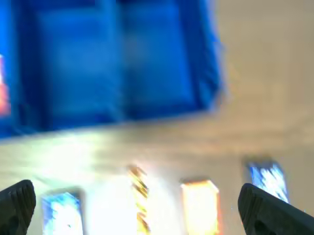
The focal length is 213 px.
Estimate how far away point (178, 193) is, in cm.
26.9
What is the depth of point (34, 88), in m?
0.245
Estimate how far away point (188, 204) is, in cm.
26.8
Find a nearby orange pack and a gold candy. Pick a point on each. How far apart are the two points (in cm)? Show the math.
Nearby orange pack: pixel (199, 205), depth ≈ 26.8 cm
Gold candy: pixel (138, 190), depth ≈ 26.7 cm
Gap across the image ≈ 8.0 cm
Depth gap = 26.8 − 26.7 = 0.1 cm
Straight-line distance = √(gap across the image² + depth gap²) = √(8.0² + 0.1²) = 8.0 cm
